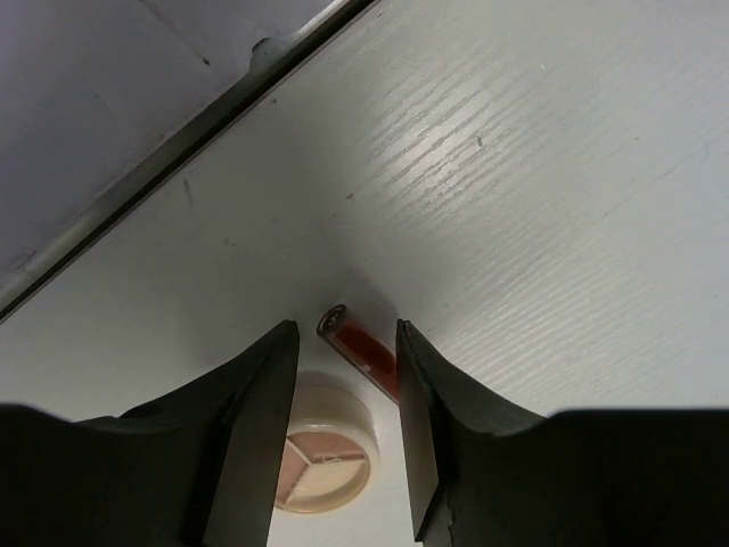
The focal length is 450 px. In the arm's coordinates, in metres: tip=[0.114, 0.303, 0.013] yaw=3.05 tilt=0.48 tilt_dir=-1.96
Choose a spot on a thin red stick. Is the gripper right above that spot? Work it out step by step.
Thin red stick: pixel (362, 348)
Going straight down, the gripper lands at: (345, 329)
Gap right in the image ~ 0.004 m
Gap up in the image ~ -0.005 m
Image right, in the arm's axes = (cos(yaw), sin(yaw)) = (cos(3.05), sin(3.05)) = (-0.996, 0.091)
Image up, in the arm's axes = (-sin(yaw), cos(yaw)) = (-0.091, -0.996)
Move = gap right * image right + gap up * image up = 0.004 * (-0.996, 0.091) + (-0.005) * (-0.091, -0.996) = (-0.004, 0.005) m
Target = tip + move = (0.114, 0.303) + (-0.004, 0.005) = (0.110, 0.308) m
Distance to move = sqrt((-0.004)**2 + 0.005**2) = 0.006 m
Lined up (within 0.02 m)? 0.006 < 0.02, so yes
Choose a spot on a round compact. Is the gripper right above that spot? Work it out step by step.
Round compact: pixel (325, 462)
Going straight down, the gripper lands at: (345, 329)
Gap right in the image ~ -0.010 m
Gap up in the image ~ -0.047 m
Image right, in the arm's axes = (cos(yaw), sin(yaw)) = (cos(3.05), sin(3.05)) = (-0.996, 0.091)
Image up, in the arm's axes = (-sin(yaw), cos(yaw)) = (-0.091, -0.996)
Move = gap right * image right + gap up * image up = -0.010 * (-0.996, 0.091) + (-0.047) * (-0.091, -0.996) = (0.014, 0.046) m
Target = tip + move = (0.114, 0.303) + (0.014, 0.046) = (0.128, 0.349) m
Distance to move = sqrt(0.014**2 + 0.046**2) = 0.048 m
Lined up (within 0.02 m)? 0.048 >= 0.02, so no
